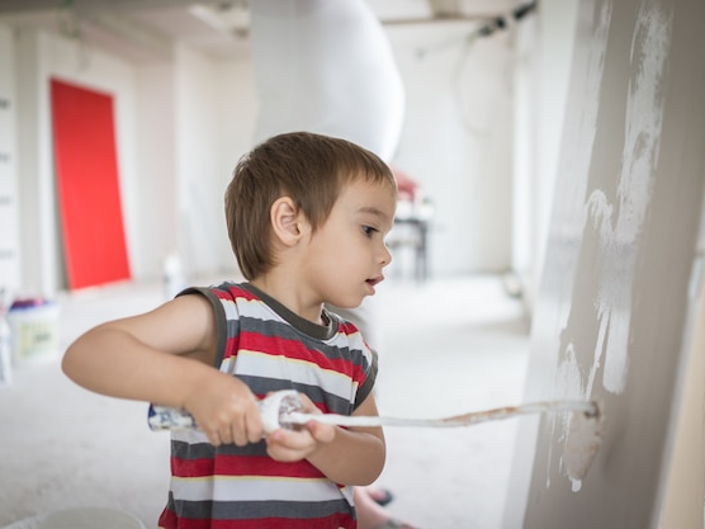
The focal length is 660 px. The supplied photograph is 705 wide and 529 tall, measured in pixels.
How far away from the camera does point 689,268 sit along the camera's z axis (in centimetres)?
41

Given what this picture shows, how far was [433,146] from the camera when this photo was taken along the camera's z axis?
6591 millimetres

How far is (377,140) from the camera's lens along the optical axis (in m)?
1.37

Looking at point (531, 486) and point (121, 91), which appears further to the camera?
point (121, 91)

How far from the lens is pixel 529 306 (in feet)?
12.7

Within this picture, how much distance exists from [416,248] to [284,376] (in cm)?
490

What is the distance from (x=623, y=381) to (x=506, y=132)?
6.21 meters

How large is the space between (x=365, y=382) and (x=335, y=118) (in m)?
0.69

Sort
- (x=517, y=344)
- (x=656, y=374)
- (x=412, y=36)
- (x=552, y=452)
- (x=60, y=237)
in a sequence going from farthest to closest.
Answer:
(x=412, y=36), (x=60, y=237), (x=517, y=344), (x=552, y=452), (x=656, y=374)

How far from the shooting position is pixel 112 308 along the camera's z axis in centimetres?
430

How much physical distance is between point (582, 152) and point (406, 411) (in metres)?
1.43

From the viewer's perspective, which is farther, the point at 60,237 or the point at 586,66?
the point at 60,237

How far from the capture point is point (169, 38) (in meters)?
5.96

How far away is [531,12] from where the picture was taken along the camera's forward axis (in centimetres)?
389

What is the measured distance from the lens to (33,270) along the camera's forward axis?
4.79 m

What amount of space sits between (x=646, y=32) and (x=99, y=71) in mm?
5700

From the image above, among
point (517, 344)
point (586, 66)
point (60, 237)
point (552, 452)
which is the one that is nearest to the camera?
point (552, 452)

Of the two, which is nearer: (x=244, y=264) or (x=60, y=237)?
(x=244, y=264)

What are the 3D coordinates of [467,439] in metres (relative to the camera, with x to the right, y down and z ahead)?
(0.32, 0.49, 1.86)

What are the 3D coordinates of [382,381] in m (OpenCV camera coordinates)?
(0.11, 0.44, 2.52)

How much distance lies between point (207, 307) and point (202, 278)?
5719mm

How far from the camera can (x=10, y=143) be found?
4472 mm

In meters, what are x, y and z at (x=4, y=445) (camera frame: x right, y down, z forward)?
(-0.97, 0.51, 1.84)
